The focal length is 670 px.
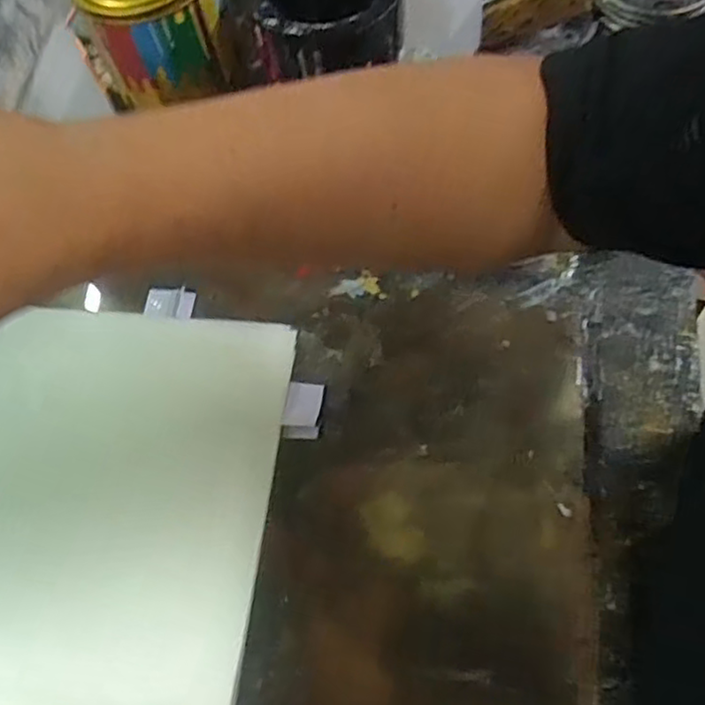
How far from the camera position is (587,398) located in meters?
0.49

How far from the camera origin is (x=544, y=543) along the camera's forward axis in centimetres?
56.5

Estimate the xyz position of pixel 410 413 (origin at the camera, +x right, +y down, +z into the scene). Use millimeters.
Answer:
(45, 46, 514)

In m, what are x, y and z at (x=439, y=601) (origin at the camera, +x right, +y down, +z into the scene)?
(0.075, 0.214, 0.581)

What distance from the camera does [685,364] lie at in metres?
0.49

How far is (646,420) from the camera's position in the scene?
482 millimetres

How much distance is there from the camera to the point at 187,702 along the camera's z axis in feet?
1.36

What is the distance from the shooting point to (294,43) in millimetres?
441

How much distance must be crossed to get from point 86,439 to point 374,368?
0.23 m

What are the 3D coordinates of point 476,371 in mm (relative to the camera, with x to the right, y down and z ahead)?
(94, 14, 509)

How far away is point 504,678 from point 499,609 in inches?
2.08

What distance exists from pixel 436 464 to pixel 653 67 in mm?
373

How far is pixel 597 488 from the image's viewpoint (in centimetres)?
46.5

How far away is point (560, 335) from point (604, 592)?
0.18 m

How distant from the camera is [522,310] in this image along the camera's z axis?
519 millimetres

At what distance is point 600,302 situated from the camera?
20.37 inches
